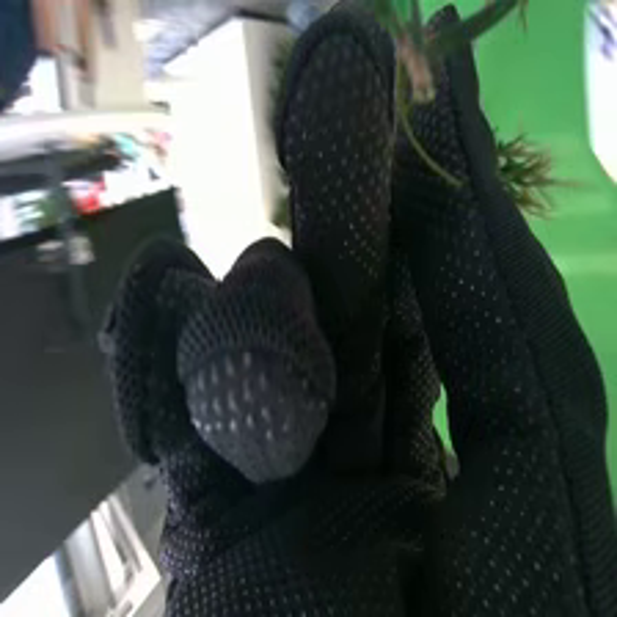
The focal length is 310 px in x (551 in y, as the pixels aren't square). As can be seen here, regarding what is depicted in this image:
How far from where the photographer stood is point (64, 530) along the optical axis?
62.0 centimetres

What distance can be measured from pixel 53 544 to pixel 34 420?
0.144 m

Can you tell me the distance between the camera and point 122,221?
2.399 feet

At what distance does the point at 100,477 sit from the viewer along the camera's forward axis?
68.2cm

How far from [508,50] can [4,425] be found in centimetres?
137.4

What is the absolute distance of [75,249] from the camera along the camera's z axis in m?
0.641

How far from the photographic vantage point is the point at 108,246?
70.1 centimetres

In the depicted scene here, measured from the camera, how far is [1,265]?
54.2cm

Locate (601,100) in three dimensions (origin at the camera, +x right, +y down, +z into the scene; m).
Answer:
(0.611, -0.244, 0.651)

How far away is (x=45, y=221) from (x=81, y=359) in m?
0.167

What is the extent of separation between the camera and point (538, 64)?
35.89 inches

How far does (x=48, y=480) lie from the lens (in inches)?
23.58

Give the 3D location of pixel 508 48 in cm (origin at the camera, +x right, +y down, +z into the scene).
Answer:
(62.6, -46.2, 98.2)

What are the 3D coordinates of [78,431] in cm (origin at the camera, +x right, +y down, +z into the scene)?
(-48.7, 14.7, 64.4)

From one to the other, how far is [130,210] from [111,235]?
0.198 ft

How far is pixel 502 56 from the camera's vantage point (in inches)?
39.34

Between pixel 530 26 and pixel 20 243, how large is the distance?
1.307m

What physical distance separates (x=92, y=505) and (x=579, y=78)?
1.357m
